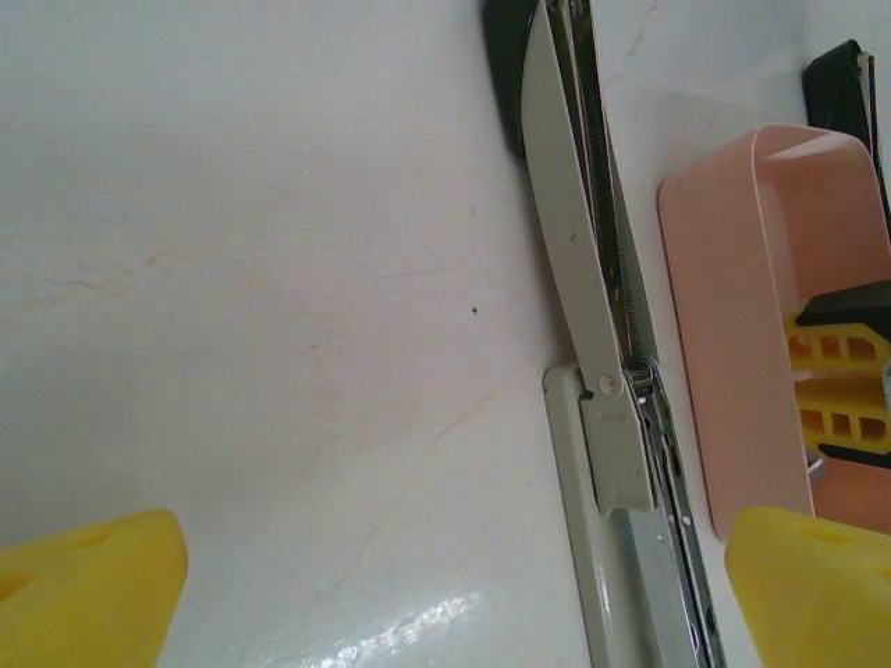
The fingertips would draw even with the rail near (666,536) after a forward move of 5.5 centimeters.
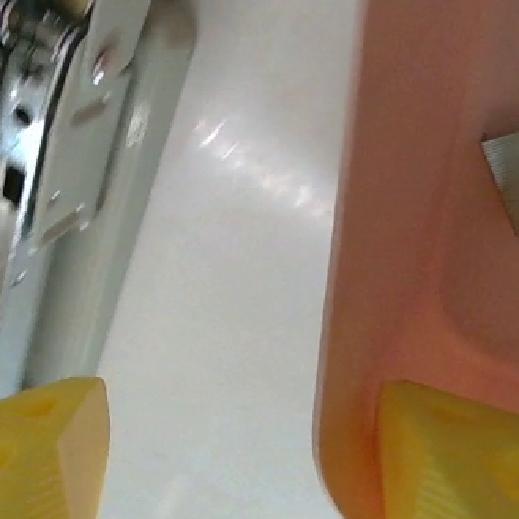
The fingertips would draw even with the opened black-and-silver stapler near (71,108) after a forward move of 2.8 centimeters.
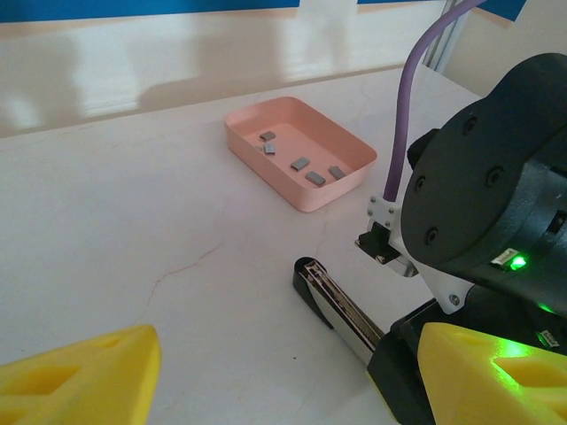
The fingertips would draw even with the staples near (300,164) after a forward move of 37.8 centimeters.
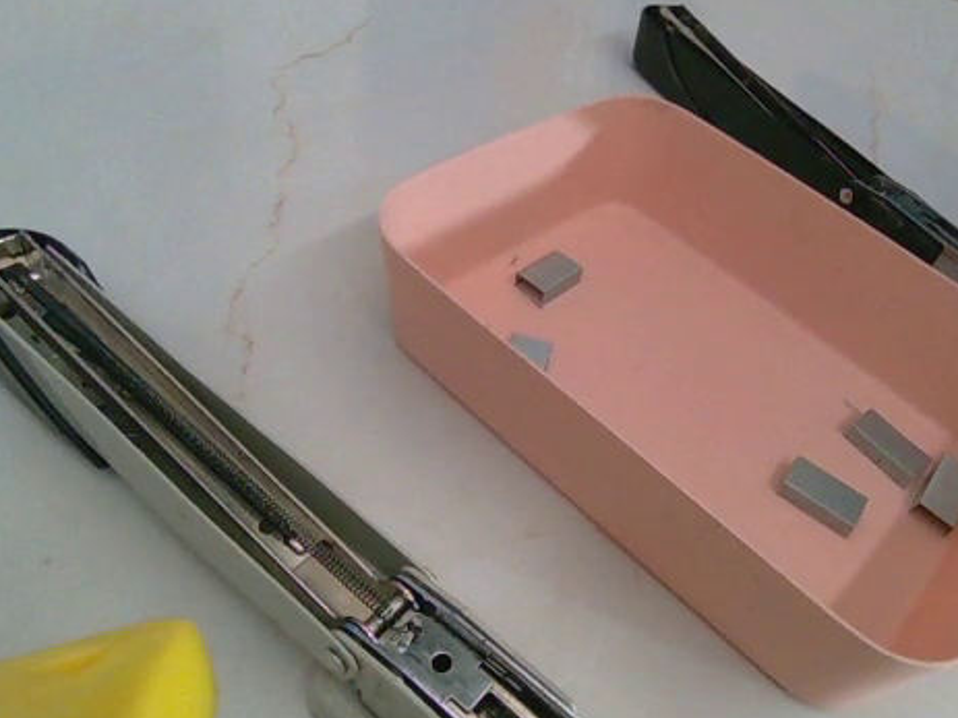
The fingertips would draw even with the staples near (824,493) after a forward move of 12.2 centimeters.
